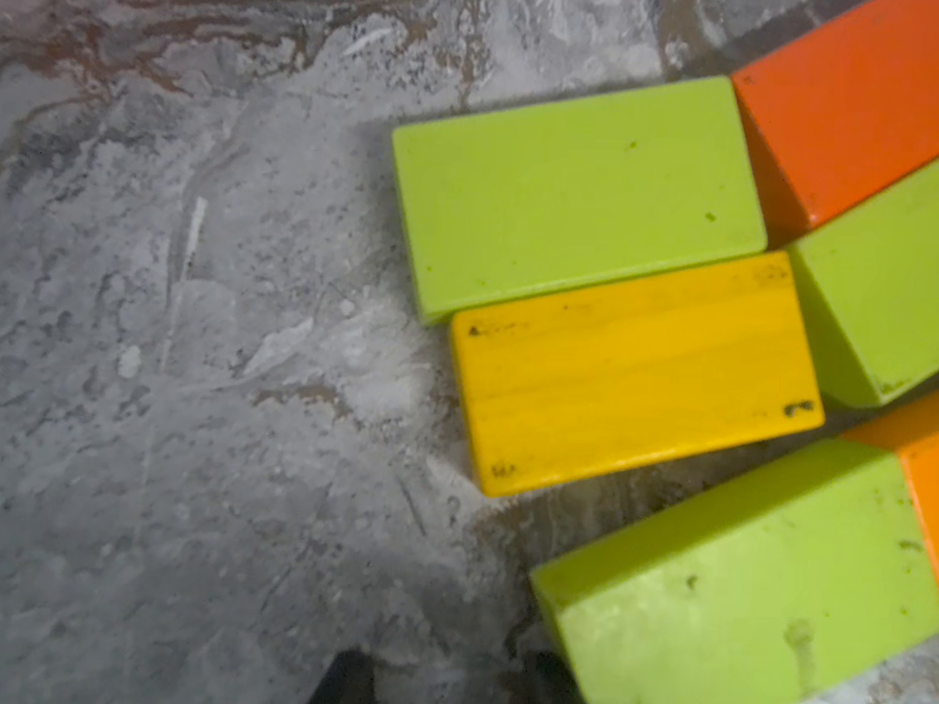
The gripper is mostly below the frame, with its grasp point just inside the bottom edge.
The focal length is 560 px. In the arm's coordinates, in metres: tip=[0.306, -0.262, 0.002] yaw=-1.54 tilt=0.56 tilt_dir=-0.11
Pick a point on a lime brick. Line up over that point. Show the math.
Lime brick: pixel (742, 606)
Going straight down, the gripper lands at: (451, 686)
Gap right in the picture ≈ 0.043 m
Gap up in the picture ≈ 0.017 m
Picture right, in the arm's axes = (cos(yaw), sin(yaw)) = (cos(-1.54), sin(-1.54)) = (0.031, -1.000)
Picture up, in the arm's axes = (-sin(yaw), cos(yaw)) = (1.000, 0.031)
Move = gap right × picture right + gap up × picture up = 0.043 × (0.031, -1.000) + 0.017 × (1.000, 0.031) = (0.018, -0.042) m
Goal = tip + move = (0.306, -0.262) + (0.018, -0.042) = (0.324, -0.304) m
Length of the move = √(0.018² + (-0.042)²) = 0.046 m
Lined up before the move (within 0.02 m)? 0.046 ≥ 0.02, so no
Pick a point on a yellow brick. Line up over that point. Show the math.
Yellow brick: pixel (631, 369)
Going straight down, the gripper lands at: (451, 686)
Gap right in the picture ≈ 0.029 m
Gap up in the picture ≈ 0.049 m
Picture right, in the arm's axes = (cos(yaw), sin(yaw)) = (cos(-1.54), sin(-1.54)) = (0.031, -1.000)
Picture up, in the arm's axes = (-sin(yaw), cos(yaw)) = (1.000, 0.031)
Move = gap right × picture right + gap up × picture up = 0.029 × (0.031, -1.000) + 0.049 × (1.000, 0.031) = (0.050, -0.027) m
Goal = tip + move = (0.306, -0.262) + (0.050, -0.027) = (0.356, -0.289) m
Length of the move = √(0.050² + (-0.027)²) = 0.057 m
Lined up before the move (within 0.02 m)? 0.057 ≥ 0.02, so no
